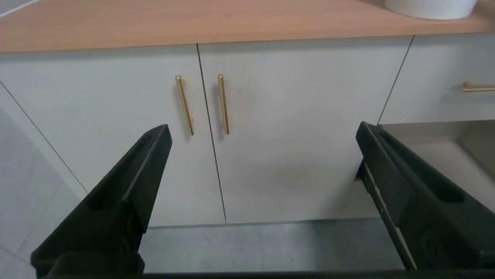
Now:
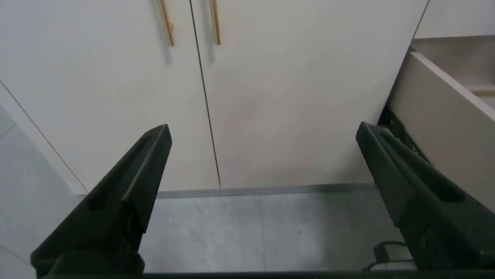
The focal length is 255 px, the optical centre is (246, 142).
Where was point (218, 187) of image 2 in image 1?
[224, 221]
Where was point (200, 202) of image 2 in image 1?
[208, 231]
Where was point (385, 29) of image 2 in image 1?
[357, 118]
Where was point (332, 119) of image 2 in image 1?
[318, 175]
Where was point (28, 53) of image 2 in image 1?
[81, 138]
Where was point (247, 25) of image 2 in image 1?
[250, 118]
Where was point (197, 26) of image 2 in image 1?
[211, 119]
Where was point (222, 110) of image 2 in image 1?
[229, 170]
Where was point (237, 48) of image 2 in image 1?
[242, 132]
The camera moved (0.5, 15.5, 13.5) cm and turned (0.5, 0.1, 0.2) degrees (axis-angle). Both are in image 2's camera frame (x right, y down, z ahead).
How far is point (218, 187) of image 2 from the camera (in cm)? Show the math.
In image 1: (224, 221)
Lens distortion: small
Corrected for the turn = (224, 221) rotated by (-0.5, -0.1, -0.2) degrees = (224, 224)
Shift in y = 224 - 187 = 37 px
Pixels from centre = 224 - 142 = 82 px
Depth = (focal length × move down - pixels from centre × move ahead) / shift = (255 × 15.5 - 82 × 13.5) / 37 = (3952.5 - 1107) / 37 = 2845.5 / 37 = 76.9 cm
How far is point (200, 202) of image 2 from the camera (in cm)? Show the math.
In image 1: (208, 231)
Lens distortion: small
Corrected for the turn = (208, 231) rotated by (-0.5, -0.1, -0.2) degrees = (208, 234)
Shift in y = 234 - 202 = 32 px
Pixels from centre = 234 - 142 = 92 px
Depth = (focal length × move down - pixels from centre × move ahead) / shift = (255 × 15.5 - 92 × 13.5) / 32 = (3952.5 - 1242) / 32 = 2710.5 / 32 = 84.7 cm
